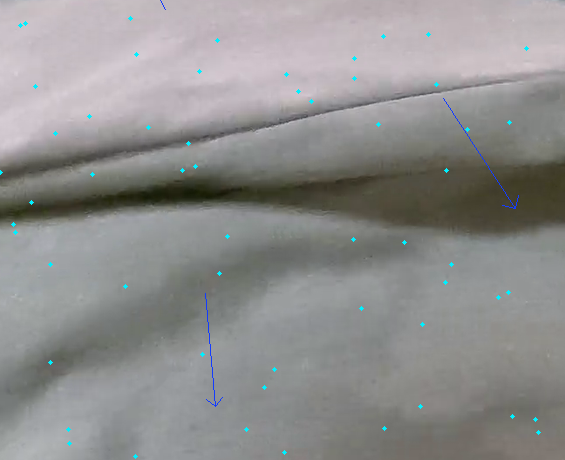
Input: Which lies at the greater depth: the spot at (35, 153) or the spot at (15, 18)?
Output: the spot at (15, 18)
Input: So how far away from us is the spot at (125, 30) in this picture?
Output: roughly 8.4 in
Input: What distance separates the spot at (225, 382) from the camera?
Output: roughly 6.2 in
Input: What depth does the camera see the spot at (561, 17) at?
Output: roughly 7.7 in
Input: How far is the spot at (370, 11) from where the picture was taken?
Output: roughly 8.0 in
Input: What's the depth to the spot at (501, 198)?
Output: roughly 7.2 in
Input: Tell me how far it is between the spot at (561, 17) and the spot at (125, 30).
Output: roughly 5.7 in
